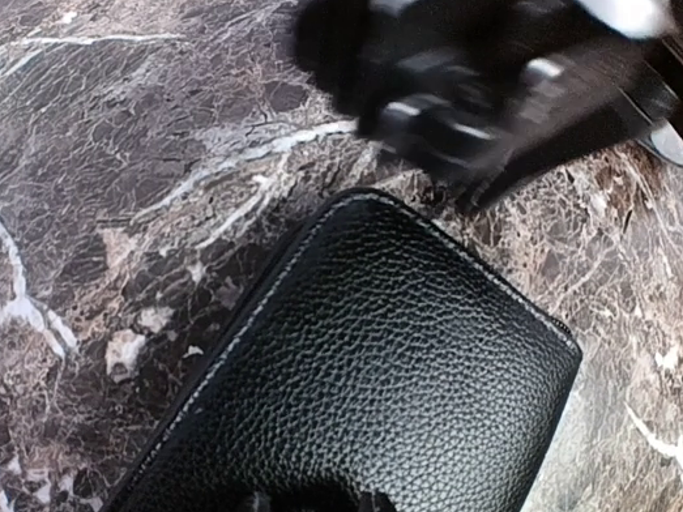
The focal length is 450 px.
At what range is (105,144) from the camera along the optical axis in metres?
0.147

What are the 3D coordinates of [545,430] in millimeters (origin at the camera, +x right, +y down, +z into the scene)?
(64, 53, 121)

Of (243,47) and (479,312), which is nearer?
(479,312)

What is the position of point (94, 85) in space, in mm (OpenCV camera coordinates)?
(-99, -71, 155)

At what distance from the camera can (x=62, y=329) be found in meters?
0.124

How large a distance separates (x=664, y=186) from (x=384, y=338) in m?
0.197

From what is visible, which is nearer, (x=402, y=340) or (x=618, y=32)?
(x=618, y=32)

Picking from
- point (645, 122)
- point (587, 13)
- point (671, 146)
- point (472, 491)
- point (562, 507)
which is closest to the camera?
point (587, 13)

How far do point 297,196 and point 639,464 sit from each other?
0.179m

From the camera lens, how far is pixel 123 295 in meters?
0.132

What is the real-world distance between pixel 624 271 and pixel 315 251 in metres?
0.147

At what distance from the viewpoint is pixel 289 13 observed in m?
0.184

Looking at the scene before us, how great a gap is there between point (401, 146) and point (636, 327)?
178mm

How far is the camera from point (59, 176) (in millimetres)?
140

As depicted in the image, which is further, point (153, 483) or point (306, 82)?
point (306, 82)

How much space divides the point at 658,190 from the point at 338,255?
193 millimetres

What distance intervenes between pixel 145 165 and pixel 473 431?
0.138m

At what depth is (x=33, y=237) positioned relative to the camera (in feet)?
0.430

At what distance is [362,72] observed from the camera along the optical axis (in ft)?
0.144

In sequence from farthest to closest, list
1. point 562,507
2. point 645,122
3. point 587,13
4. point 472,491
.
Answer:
point 562,507 → point 472,491 → point 645,122 → point 587,13

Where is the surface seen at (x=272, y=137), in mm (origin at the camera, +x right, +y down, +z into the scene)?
(-25, -44, 160)

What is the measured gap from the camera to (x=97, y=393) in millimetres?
120

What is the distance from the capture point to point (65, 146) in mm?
144
